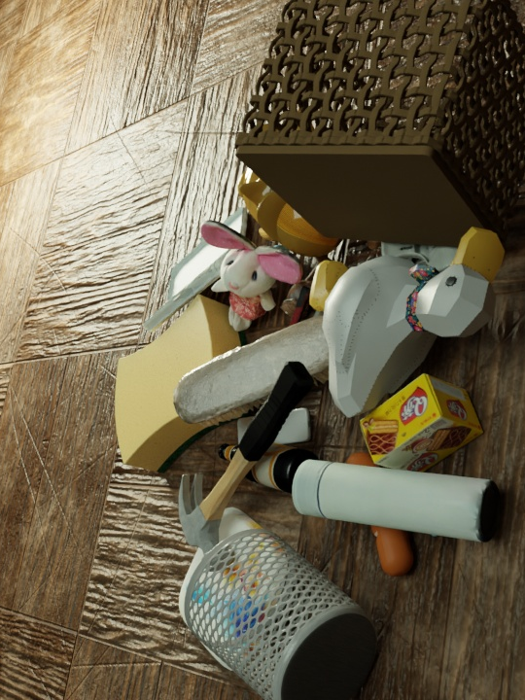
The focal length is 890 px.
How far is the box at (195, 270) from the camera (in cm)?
145.3
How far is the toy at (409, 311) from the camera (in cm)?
102.2
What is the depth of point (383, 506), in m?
0.95
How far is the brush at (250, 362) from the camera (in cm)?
120.3
